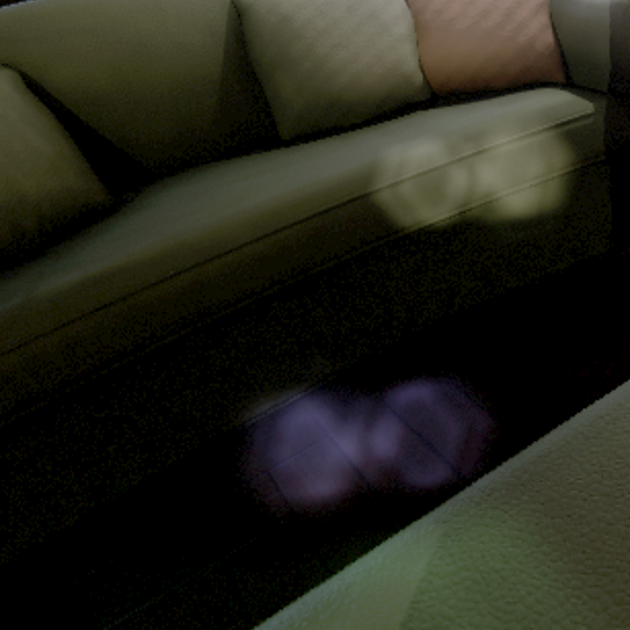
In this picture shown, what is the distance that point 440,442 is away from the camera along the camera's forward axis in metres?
1.30

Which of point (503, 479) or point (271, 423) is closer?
point (503, 479)

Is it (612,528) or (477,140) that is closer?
(612,528)

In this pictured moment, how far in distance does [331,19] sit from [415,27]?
21cm

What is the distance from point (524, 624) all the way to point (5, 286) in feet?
3.50

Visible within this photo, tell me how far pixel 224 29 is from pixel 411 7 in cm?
45

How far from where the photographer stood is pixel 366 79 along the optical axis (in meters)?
1.53

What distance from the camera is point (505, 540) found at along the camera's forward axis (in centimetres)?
63

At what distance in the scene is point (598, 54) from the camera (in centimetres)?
140

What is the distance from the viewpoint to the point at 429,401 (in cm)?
141

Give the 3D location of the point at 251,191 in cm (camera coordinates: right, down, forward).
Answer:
(-12, -25, 138)

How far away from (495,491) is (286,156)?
1022 mm

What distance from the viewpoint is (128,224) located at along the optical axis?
139cm

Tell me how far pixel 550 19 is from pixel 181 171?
0.97 meters

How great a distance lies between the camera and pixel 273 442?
1456 mm

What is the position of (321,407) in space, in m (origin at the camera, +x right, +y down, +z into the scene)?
(0.02, 0.21, 1.51)

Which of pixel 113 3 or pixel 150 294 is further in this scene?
pixel 113 3

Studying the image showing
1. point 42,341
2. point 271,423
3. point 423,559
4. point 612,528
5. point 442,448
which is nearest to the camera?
point 612,528

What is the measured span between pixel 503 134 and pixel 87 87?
909mm

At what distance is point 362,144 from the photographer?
1.46 m

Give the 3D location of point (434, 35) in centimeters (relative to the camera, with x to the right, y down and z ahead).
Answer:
(29, -68, 154)

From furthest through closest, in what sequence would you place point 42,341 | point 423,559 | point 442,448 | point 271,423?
point 271,423, point 442,448, point 42,341, point 423,559

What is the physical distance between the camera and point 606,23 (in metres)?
1.33
